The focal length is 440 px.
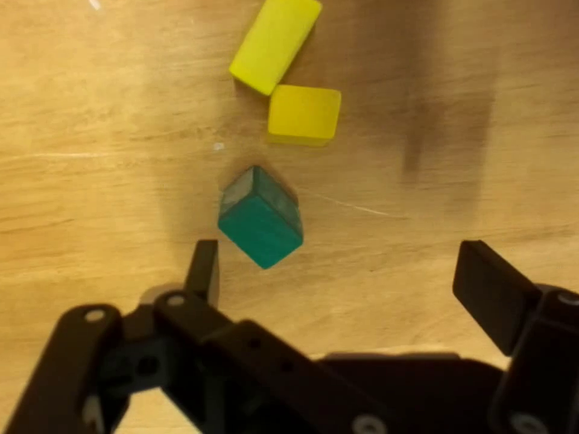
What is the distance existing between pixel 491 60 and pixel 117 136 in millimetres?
168

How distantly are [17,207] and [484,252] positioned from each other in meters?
0.211

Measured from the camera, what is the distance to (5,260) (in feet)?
0.753

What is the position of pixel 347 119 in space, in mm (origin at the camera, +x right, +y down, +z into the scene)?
(26, -44, 203)

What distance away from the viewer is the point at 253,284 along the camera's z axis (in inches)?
9.71

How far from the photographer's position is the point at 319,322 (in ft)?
0.863

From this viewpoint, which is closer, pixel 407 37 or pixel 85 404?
pixel 85 404

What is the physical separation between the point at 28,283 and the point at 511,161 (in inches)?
10.20

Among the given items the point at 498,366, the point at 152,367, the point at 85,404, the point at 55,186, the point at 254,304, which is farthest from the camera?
the point at 498,366

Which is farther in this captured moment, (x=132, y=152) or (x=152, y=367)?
(x=132, y=152)

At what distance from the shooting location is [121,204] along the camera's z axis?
0.712 ft

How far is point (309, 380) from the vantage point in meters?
0.079

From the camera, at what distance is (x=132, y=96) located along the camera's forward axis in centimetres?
19.1

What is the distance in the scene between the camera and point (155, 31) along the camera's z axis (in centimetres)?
17.9

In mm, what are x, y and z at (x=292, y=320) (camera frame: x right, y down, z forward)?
(1, 62, 262)

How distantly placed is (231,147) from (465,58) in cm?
10.8

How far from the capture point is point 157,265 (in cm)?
23.6

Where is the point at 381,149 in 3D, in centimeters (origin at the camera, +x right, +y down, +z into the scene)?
(4.3, -3.2, 21.2)

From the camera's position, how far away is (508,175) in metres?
0.223

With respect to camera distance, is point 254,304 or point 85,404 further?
point 254,304

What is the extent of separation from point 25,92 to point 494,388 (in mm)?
204

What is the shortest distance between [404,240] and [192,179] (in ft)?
0.377

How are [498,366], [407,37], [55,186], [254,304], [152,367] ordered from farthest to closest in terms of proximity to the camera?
[498,366] → [254,304] → [55,186] → [407,37] → [152,367]
